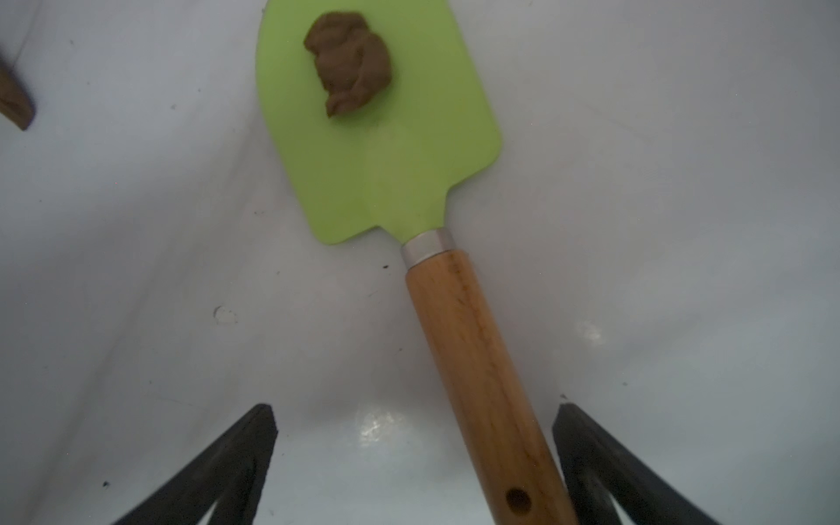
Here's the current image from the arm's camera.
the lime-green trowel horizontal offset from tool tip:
left: 15 mm
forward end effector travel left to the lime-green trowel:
45 mm
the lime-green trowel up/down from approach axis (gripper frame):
up: 68 mm
